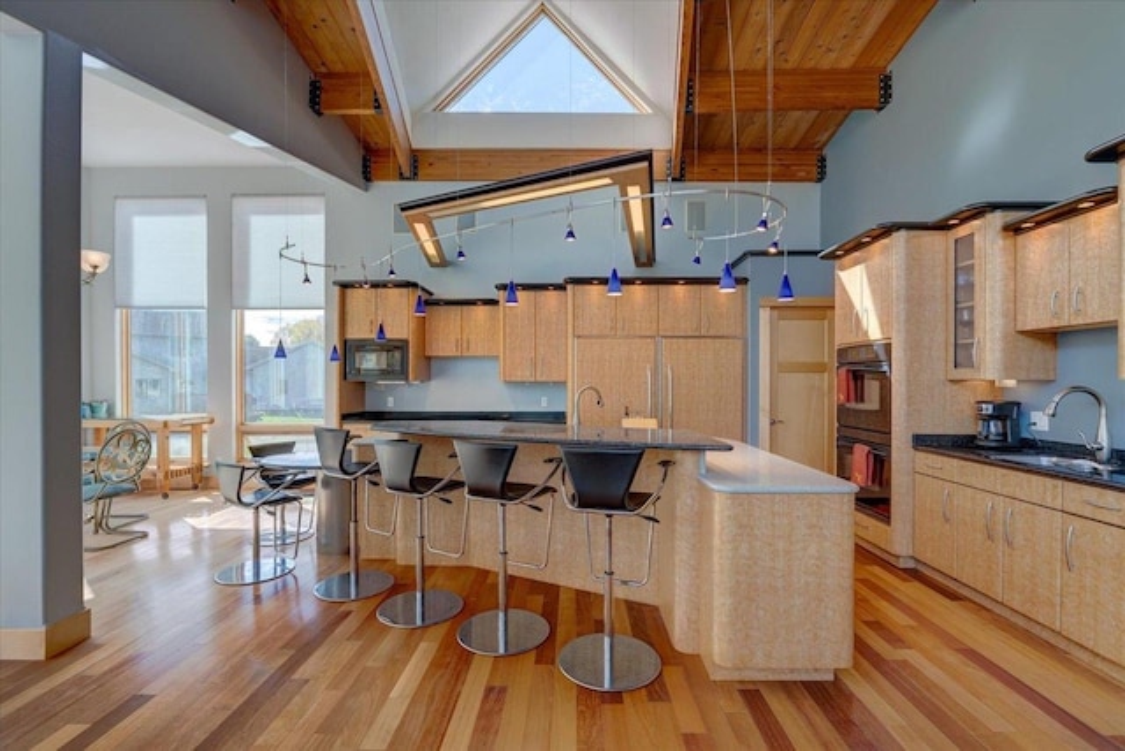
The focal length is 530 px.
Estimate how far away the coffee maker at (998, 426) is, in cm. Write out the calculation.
Edge pixels: (998, 401), (998, 447)
Physical span ~ 30.3 cm
Apparent span = 447 - 401 = 46 px
Distance = focal length * physical span / apparent span = 530 * 30.3 / 46 = 349.1 cm
